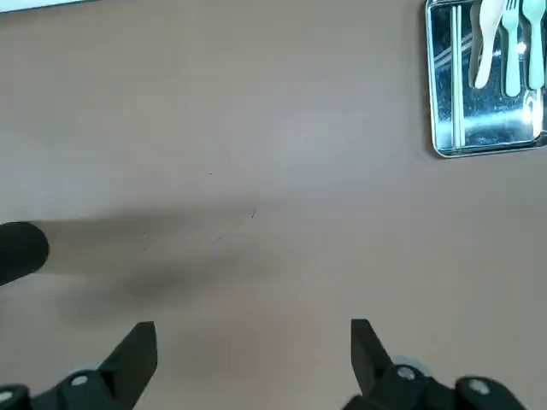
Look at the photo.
does the spot at 381,204 sit closer to the lens than the spot at 353,358 does
Answer yes or no. -> No
In the actual world, the spot at 497,27 is how far from the spot at 26,395? -> 71 cm
What is the true 3D distance from the spot at 412,117 to the spot at 353,358? -> 51 cm
So how far is the spot at 220,149 from the spot at 381,204? -> 29 cm
From where the camera sits, does the spot at 26,395 lie nearer than the spot at 412,117? Answer yes or no. -> Yes
